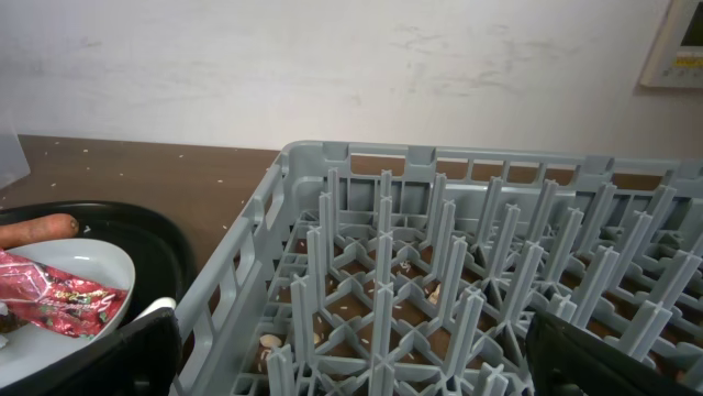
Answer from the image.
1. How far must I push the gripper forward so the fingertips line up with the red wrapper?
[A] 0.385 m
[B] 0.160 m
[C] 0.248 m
B
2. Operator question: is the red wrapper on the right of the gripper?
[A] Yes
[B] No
B
